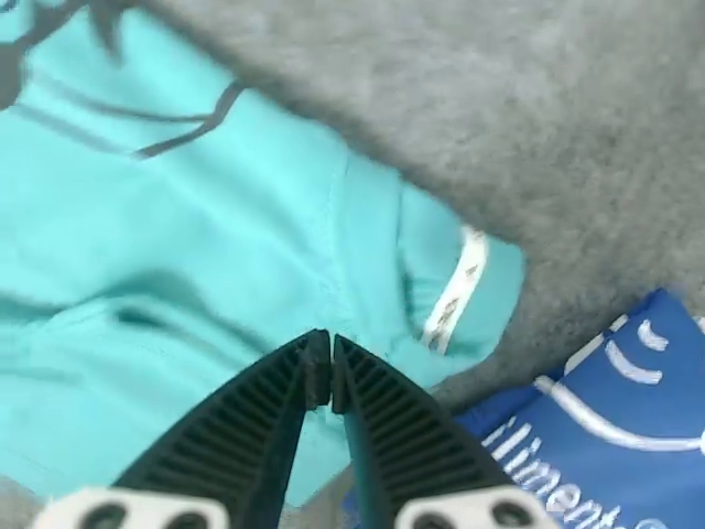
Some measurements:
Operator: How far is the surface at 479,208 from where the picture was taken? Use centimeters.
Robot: Around 18.5 centimeters
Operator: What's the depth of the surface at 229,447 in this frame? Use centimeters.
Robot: Around 8.9 centimeters
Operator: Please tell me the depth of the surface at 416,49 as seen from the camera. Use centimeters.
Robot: Around 16.5 centimeters
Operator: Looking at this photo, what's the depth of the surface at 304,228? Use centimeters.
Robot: Around 17.8 centimeters
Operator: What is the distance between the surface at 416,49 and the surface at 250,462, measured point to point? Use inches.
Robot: Around 5.4 inches
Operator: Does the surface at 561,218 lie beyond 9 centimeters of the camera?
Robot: Yes
